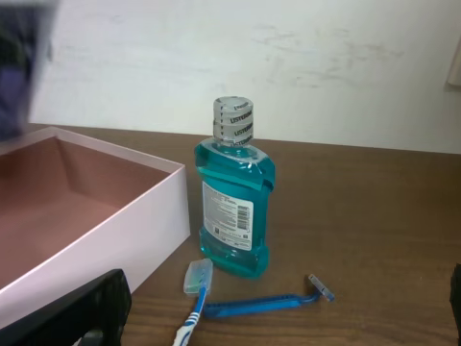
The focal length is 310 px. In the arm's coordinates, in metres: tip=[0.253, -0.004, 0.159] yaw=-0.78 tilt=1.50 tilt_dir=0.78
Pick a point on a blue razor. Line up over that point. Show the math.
Blue razor: pixel (216, 310)
Spot straight below the gripper: below the image
Offset right in the image ≈ -0.040 m
Offset up in the image ≈ 0.112 m
Image right, in the arm's axes = (cos(yaw), sin(yaw)) = (cos(-0.78), sin(-0.78)) = (0.711, -0.703)
Image up, in the arm's axes = (-sin(yaw), cos(yaw)) = (0.703, 0.711)
Move = offset right × image right + offset up × image up = -0.040 × (0.711, -0.703) + 0.112 × (0.703, 0.711) = (0.050, 0.108) m
New position = tip + move = (0.253, -0.004) + (0.050, 0.108) = (0.303, 0.104) m
Distance to move = √(0.050² + 0.108²) = 0.119 m
Lined up before moving (within 0.02 m)? 0.119 ≥ 0.02, so no
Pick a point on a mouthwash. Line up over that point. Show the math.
Mouthwash: pixel (235, 167)
Spot straight below the gripper: below the image
Offset right in the image ≈ -0.032 m
Offset up in the image ≈ 0.157 m
Image right, in the arm's axes = (cos(yaw), sin(yaw)) = (cos(-0.78), sin(-0.78)) = (0.711, -0.703)
Image up, in the arm's axes = (-sin(yaw), cos(yaw)) = (0.703, 0.711)
Move = offset right × image right + offset up × image up = -0.032 × (0.711, -0.703) + 0.157 × (0.703, 0.711) = (0.088, 0.134) m
New position = tip + move = (0.253, -0.004) + (0.088, 0.134) = (0.341, 0.130) m
Distance to move = √(0.088² + 0.134²) = 0.160 m
Lined up before moving (within 0.02 m)? 0.160 ≥ 0.02, so no
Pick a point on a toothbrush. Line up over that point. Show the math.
Toothbrush: pixel (199, 275)
Spot straight below the gripper: below the image
Offset right in the image ≈ -0.064 m
Offset up in the image ≈ 0.149 m
Image right, in the arm's axes = (cos(yaw), sin(yaw)) = (cos(-0.78), sin(-0.78)) = (0.711, -0.703)
Image up, in the arm's axes = (-sin(yaw), cos(yaw)) = (0.703, 0.711)
Move = offset right × image right + offset up × image up = -0.064 × (0.711, -0.703) + 0.149 × (0.703, 0.711) = (0.059, 0.151) m
New position = tip + move = (0.253, -0.004) + (0.059, 0.151) = (0.312, 0.147) m
Distance to move = √(0.059² + 0.151²) = 0.162 m
Lined up before moving (within 0.02 m)? 0.162 ≥ 0.02, so no
